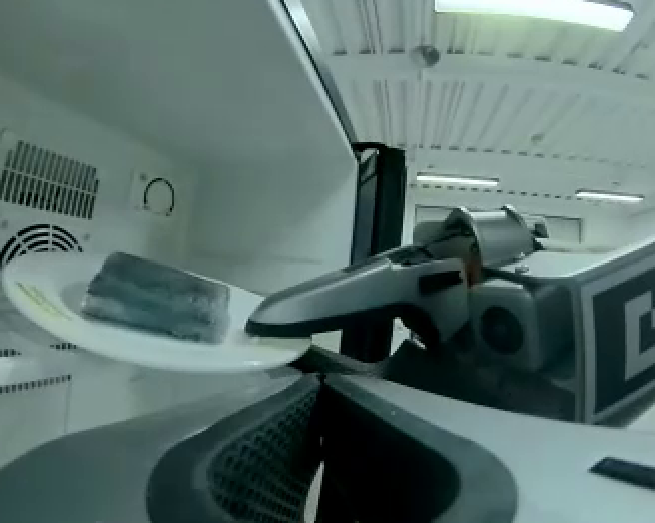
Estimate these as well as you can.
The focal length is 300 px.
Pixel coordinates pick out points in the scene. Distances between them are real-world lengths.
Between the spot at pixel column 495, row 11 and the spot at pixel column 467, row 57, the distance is 113.6 cm.
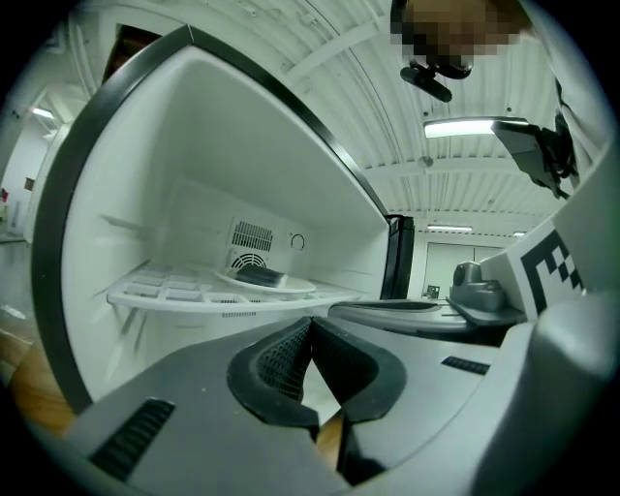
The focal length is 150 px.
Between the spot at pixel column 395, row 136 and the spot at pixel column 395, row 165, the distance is 85.7 cm.
